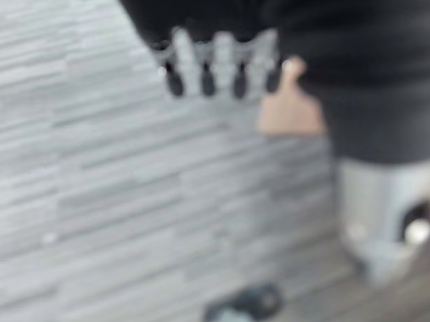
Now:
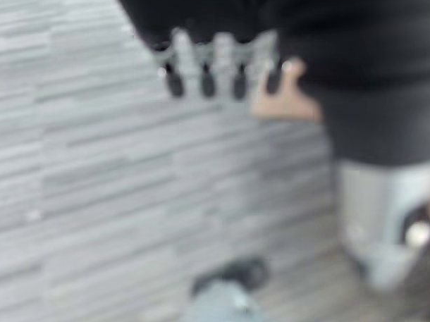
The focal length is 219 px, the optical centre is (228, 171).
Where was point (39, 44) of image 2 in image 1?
[57, 71]
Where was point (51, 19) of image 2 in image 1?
[68, 46]
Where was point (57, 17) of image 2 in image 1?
[73, 43]
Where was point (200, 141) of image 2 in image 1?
[208, 161]
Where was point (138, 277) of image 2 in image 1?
[147, 301]
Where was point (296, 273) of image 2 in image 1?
[307, 299]
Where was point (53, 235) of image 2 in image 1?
[67, 259]
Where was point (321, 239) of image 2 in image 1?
[334, 262]
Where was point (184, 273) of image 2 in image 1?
[192, 298]
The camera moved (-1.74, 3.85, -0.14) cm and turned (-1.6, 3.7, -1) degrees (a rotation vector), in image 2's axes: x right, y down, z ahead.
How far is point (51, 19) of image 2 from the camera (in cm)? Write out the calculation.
Same point in image 1: (68, 46)
Lens distortion: small
Without the rotation = (68, 46) rotated by (1.6, -3.7, 1) degrees = (45, 28)
Parallax in y = 28 − 19 = 9 px, too small to triangulate
Depth by eye ≈ 82.5 cm
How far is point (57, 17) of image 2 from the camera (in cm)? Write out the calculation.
Same point in image 1: (73, 43)
Lens distortion: small
Without the rotation = (73, 43) rotated by (1.6, -3.7, 1) degrees = (50, 25)
Parallax in y = 25 − 17 = 8 px, too small to triangulate
Depth by eye ≈ 83.4 cm
